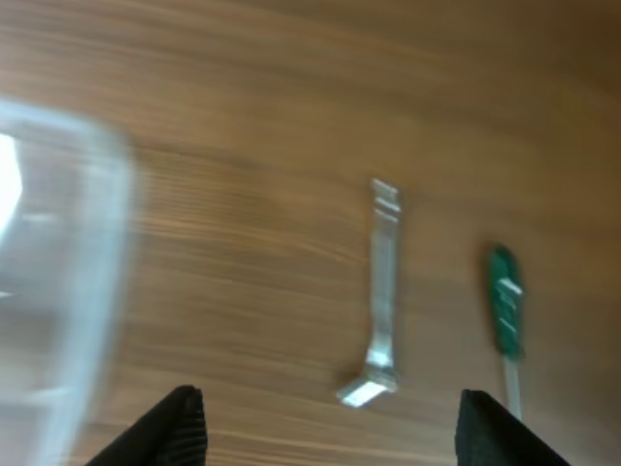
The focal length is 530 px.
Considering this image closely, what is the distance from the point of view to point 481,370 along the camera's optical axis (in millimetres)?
350

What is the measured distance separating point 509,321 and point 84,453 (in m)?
0.283

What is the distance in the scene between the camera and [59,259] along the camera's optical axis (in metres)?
0.330

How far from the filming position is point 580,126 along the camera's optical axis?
1.150ft

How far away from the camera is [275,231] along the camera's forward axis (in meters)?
0.339

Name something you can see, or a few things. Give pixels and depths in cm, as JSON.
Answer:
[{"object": "green screwdriver", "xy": [504, 303], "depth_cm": 34.9}, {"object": "silver wrench", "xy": [381, 295], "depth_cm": 34.4}, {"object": "container", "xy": [77, 272], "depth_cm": 33.1}]

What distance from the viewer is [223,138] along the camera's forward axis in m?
0.335

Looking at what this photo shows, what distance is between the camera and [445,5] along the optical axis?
341mm

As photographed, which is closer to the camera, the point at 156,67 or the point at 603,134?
the point at 156,67

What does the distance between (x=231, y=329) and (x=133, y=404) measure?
76 mm

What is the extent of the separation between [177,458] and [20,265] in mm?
293

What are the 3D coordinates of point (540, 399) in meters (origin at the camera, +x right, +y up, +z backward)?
(0.156, -0.113, -0.354)

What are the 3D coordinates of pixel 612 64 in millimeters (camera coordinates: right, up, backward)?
(207, 116, -351)

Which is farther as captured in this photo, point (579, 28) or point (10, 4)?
point (579, 28)

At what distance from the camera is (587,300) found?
35.4cm

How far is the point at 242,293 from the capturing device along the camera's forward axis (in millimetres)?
339

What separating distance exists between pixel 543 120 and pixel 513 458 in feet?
1.076
